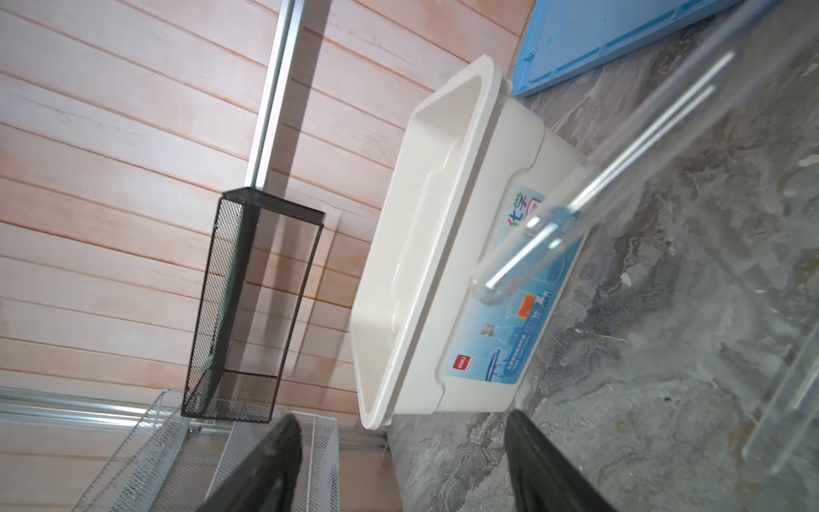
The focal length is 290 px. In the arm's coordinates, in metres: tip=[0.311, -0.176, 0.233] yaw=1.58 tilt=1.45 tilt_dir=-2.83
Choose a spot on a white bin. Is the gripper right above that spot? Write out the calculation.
White bin: at (442, 350)
Spot straight below the gripper: (771, 478)
Gap right in the picture ≈ -0.117 m
Gap up in the picture ≈ 0.106 m
Picture right, in the arm's axes = (cos(yaw), sin(yaw)) = (cos(1.58), sin(1.58)) = (-0.009, 1.000)
Picture up, in the arm's axes = (-sin(yaw), cos(yaw)) = (-1.000, -0.009)
Move = gap right * picture right + gap up * picture up = -0.117 * (-0.009, 1.000) + 0.106 * (-1.000, -0.009) = (-0.105, -0.118) m
Target = tip + move = (0.311, -0.176) + (-0.105, -0.118) = (0.206, -0.294) m
Length of the move = sqrt((-0.105)^2 + (-0.118)^2) = 0.158 m
Lined up (within 0.02 m)? 0.158 >= 0.02, so no
